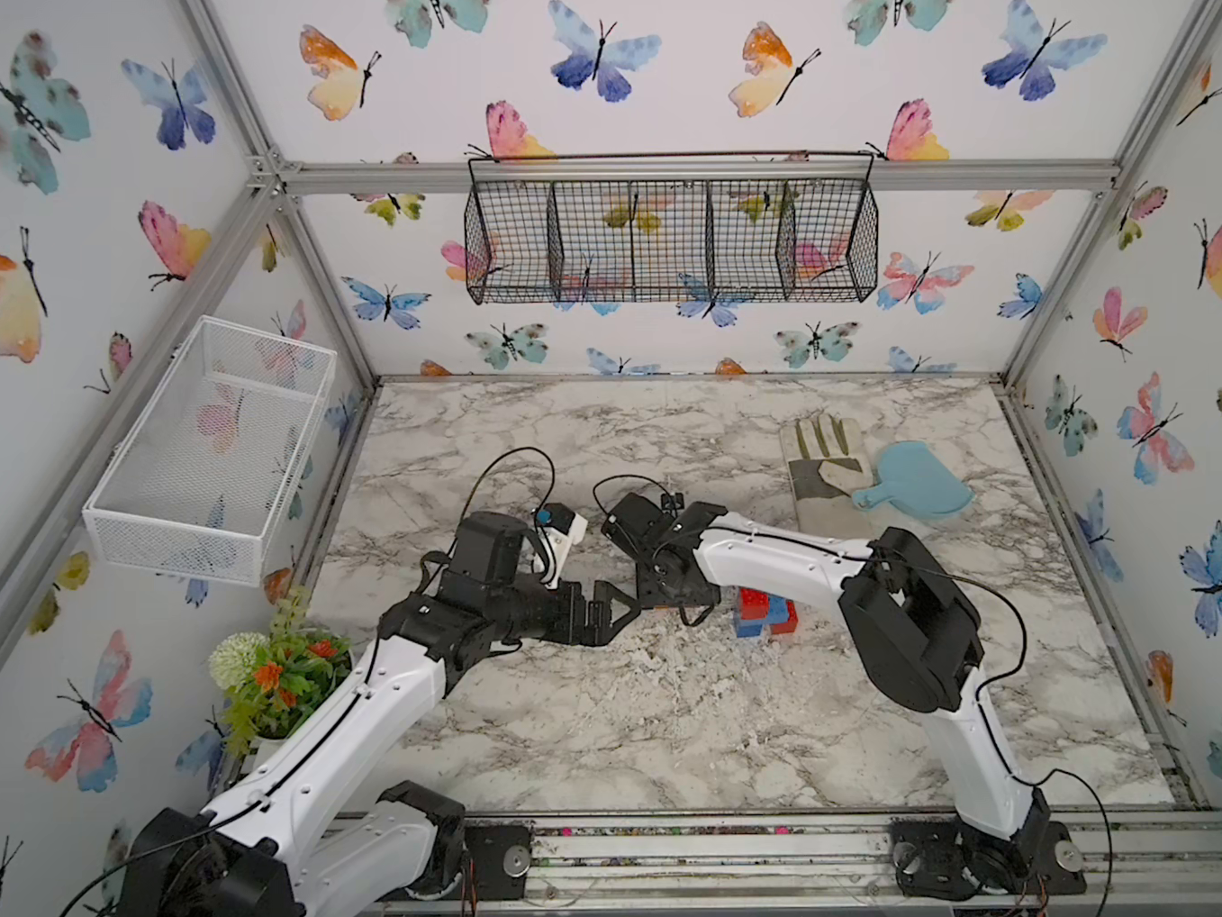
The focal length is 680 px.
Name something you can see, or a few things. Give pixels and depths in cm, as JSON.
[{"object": "potted artificial flower plant", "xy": [272, 681], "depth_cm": 69.1}, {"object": "grey white work glove", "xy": [838, 446], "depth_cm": 112.3}, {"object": "aluminium front rail", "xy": [756, 857], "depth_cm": 76.4}]
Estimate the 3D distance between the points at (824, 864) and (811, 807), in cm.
5.8
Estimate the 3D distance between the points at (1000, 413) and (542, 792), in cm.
96.5
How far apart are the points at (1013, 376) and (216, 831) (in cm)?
129.1
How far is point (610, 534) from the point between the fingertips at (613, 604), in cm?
8.5
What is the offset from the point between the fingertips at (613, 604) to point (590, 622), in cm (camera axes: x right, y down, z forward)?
-1.8, -0.4, -9.4
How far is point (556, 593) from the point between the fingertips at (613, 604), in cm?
10.4
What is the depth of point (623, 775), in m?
0.815
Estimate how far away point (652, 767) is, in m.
0.823
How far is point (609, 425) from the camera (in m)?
1.163
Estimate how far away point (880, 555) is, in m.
0.573
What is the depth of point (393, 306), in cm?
115.0
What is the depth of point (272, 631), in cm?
77.6
